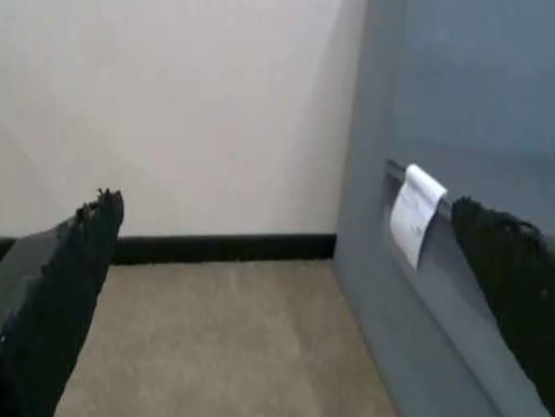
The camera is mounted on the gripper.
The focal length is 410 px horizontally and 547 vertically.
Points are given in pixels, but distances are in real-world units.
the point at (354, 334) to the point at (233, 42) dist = 488 mm
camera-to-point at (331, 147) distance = 891 mm
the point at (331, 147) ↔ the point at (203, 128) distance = 280 mm
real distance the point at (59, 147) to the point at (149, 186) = 177 mm
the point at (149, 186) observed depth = 820 mm
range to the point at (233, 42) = 771 mm
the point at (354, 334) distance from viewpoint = 804 mm
